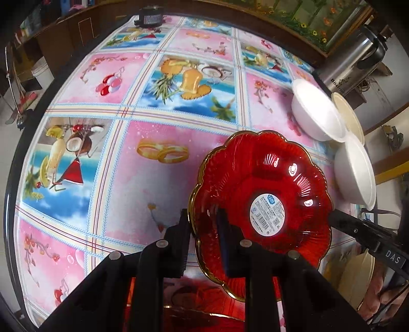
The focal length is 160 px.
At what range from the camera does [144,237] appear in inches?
5.12

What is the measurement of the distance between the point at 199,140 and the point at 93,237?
0.153 m

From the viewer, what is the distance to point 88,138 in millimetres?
142

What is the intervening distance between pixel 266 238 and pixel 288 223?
0.034 metres

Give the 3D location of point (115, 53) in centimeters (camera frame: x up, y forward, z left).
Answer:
(21.9, 19.0, 16.3)

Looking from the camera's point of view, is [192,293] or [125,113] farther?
[125,113]

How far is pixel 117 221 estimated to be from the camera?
12.8cm

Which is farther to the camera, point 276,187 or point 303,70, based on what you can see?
point 303,70

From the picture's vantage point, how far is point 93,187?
0.130m

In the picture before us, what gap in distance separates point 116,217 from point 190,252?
79 millimetres

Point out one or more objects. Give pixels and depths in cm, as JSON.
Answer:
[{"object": "patterned table", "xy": [159, 133], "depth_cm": 16.3}]

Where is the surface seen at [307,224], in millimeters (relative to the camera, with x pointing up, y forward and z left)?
(-62, 147, -120)

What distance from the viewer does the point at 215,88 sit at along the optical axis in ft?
0.662

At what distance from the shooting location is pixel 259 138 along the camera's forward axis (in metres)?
0.151

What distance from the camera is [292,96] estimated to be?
9.77 inches

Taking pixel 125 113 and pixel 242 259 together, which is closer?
pixel 242 259

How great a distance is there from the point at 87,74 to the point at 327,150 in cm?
44.9

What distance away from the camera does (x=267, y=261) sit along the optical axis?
0.063m
